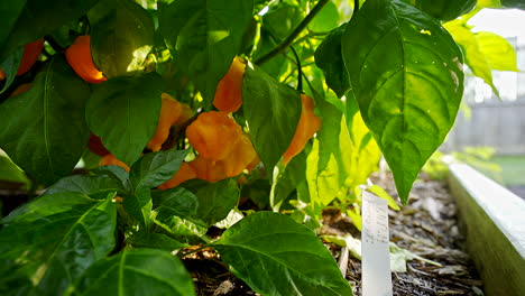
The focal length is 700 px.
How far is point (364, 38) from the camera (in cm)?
43.8
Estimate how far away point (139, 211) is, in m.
0.444
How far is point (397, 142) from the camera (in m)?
0.418
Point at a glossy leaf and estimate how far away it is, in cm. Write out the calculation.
Position in the image: (269, 114)
Edges: (258, 67), (274, 166)
Apparent size = √((274 − 258)² + (166 − 67)²) = 100 px
Actual size ≈ 6.9 cm
Distance from the camera = focal length × actual size / apparent size = 700 × 6.9 / 100 = 48.3 cm
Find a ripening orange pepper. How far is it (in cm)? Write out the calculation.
Position in the image: (303, 129)
Edges: (286, 164), (312, 100)
Apparent size = √((312 − 286)² + (164 − 100)²) = 69 px
Actual size ≈ 5.3 cm
Distance from the camera = focal length × actual size / apparent size = 700 × 5.3 / 69 = 53.8 cm
